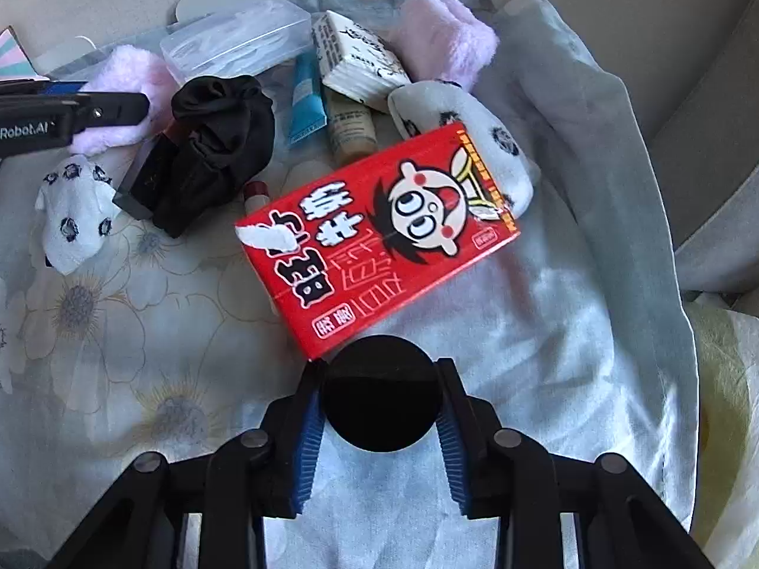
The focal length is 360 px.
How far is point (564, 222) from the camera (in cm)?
14.5
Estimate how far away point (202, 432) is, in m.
0.114
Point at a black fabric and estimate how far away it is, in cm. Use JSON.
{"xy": [228, 147], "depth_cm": 13.0}
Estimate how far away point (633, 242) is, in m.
0.119
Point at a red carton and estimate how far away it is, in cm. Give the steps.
Location: (395, 222)
Endpoints: (342, 168), (415, 297)
Span in the image = sqrt((415 - 342)**2 + (297 - 168)**2) = 148 px
True span ~ 4.6 cm
Depth = focal length * true span / span in the image = 360 * 4.6 / 148 = 11.2 cm
